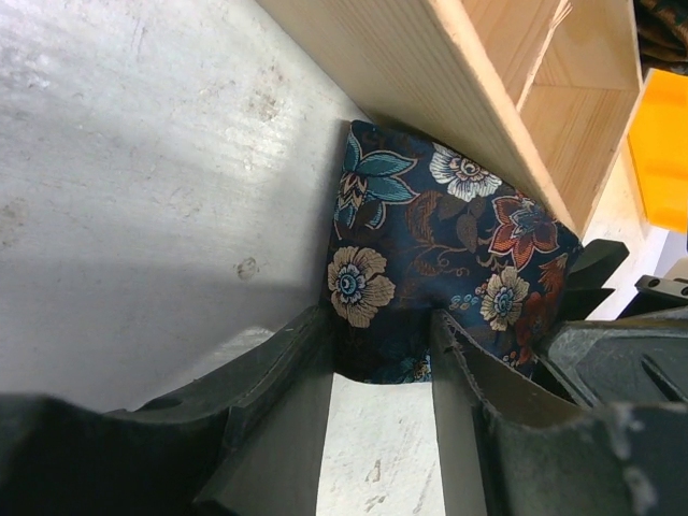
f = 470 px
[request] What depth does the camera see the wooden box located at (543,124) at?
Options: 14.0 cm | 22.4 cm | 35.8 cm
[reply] 22.4 cm
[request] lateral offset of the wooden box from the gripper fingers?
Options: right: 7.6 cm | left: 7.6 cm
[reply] right: 7.6 cm
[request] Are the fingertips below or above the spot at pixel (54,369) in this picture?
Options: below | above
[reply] above
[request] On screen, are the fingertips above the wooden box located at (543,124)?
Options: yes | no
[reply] no
